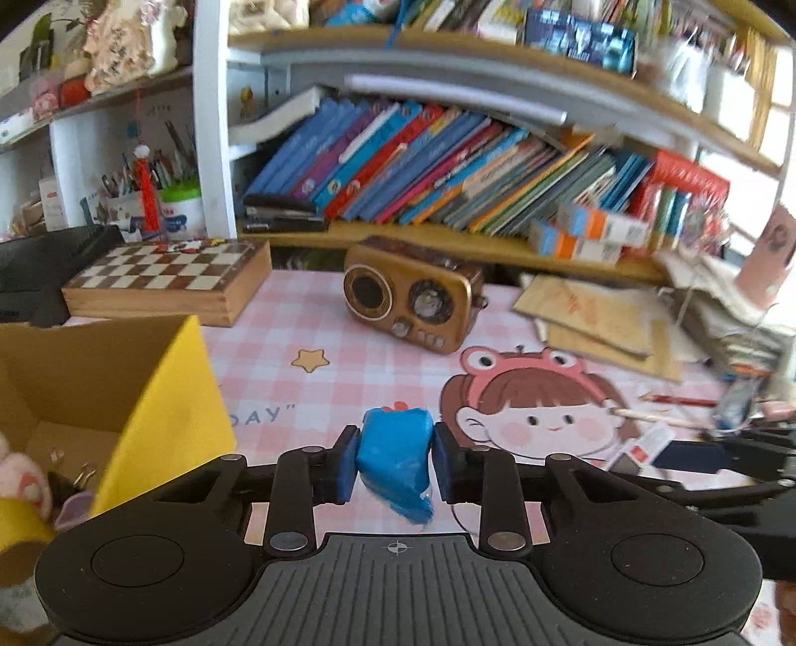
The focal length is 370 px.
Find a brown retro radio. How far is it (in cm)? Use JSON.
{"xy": [418, 294], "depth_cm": 33.8}
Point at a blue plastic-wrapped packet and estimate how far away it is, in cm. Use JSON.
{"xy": [396, 438], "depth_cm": 13.5}
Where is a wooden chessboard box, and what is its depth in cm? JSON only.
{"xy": [145, 279], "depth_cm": 36.5}
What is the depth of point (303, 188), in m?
0.51
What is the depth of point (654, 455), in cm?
15.9
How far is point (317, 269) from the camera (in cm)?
52.4
